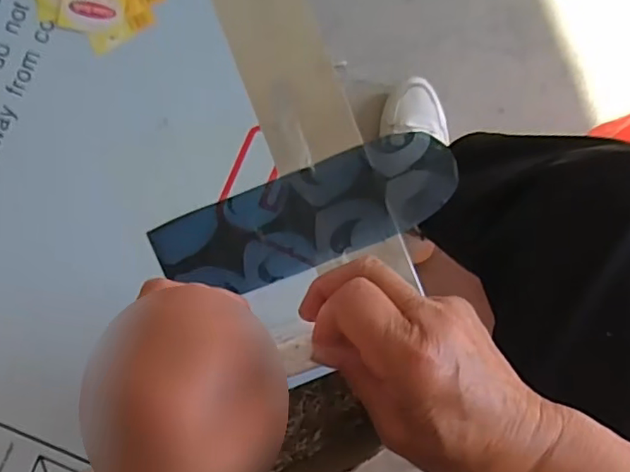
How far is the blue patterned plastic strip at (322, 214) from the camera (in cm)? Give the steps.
Endpoints: (162, 274), (454, 157)
Actual span ≈ 19.9 cm
Span in the image = sqrt((454 - 162)^2 + (274 - 157)^2) = 315 px
Focal length ≈ 560 px
Distance = focal length * actual span / span in the image = 560 * 19.9 / 315 = 35.4 cm
